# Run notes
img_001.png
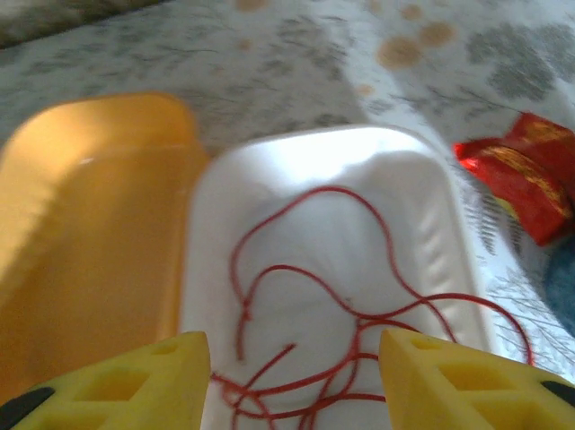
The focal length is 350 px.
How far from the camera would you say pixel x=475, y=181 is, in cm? approx. 26.7 centimetres
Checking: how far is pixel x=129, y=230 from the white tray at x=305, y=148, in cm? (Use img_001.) approx. 16.9 centimetres
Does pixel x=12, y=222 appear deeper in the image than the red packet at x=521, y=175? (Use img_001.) yes
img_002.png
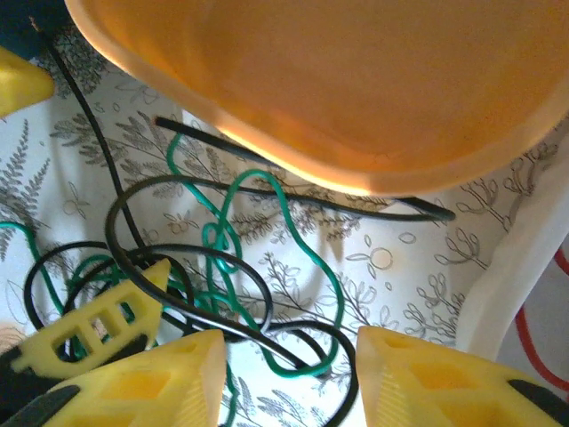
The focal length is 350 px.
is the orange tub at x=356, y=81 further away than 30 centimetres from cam no
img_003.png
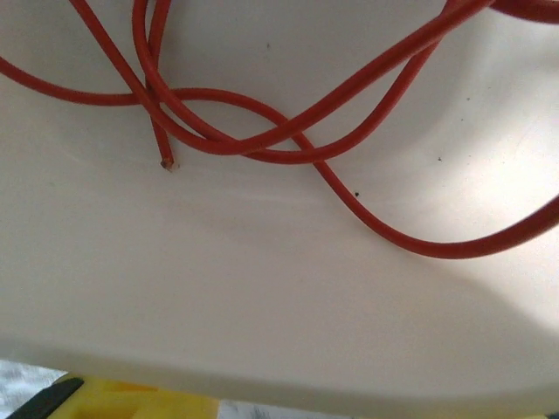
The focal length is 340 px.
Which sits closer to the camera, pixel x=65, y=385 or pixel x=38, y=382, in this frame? pixel x=65, y=385
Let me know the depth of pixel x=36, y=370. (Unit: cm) approx. 14.7 centimetres
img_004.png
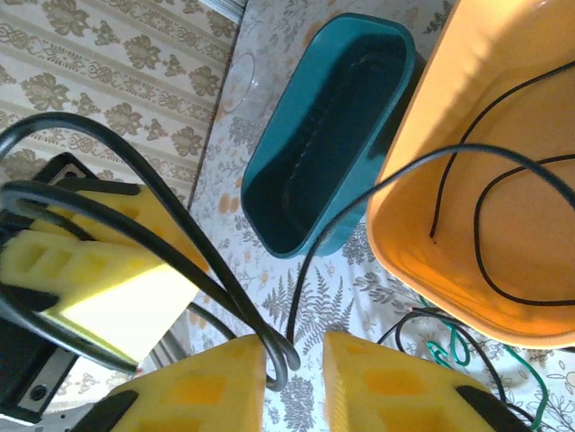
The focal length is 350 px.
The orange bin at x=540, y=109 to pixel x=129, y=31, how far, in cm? approx. 71.8 centimetres
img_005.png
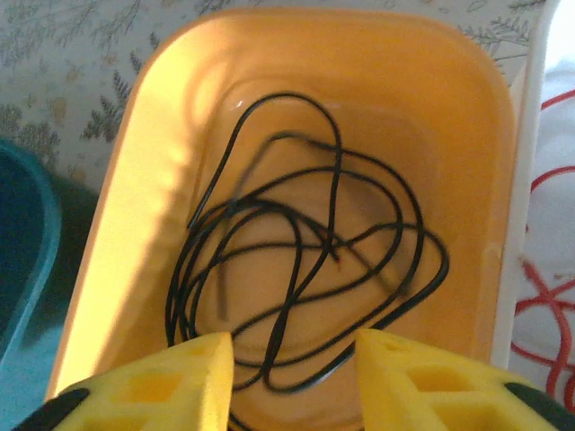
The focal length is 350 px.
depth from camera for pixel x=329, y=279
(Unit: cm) approx. 19.1 centimetres
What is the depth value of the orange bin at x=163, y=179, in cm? approx. 19.1 centimetres
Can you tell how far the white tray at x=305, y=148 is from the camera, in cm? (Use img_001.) approx. 24.1 centimetres
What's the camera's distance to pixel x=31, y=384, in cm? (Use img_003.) approx. 15.1 centimetres
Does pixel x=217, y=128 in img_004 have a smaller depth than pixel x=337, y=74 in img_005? no
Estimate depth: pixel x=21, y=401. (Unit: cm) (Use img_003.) approx. 15.4 centimetres
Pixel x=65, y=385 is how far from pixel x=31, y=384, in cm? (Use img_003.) approx. 12.3 centimetres
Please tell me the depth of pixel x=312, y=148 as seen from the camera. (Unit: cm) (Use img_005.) approx. 20.4 centimetres
